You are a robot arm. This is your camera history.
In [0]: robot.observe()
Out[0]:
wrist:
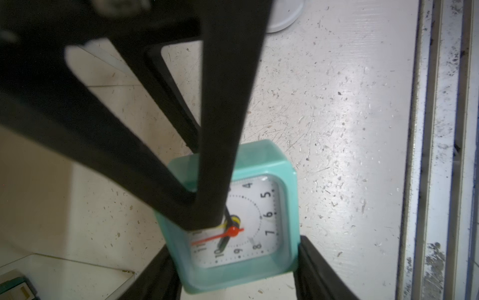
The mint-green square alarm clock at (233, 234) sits 8.1 cm from the camera.
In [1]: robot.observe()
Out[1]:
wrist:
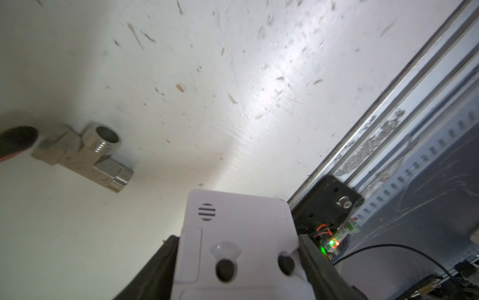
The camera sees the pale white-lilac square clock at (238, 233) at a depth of 7.5 cm.
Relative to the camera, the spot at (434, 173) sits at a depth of 20.9 cm.
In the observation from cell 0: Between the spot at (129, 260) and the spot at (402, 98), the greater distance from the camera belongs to the spot at (129, 260).
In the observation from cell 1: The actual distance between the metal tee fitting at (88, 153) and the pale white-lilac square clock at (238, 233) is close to 11.2 cm.
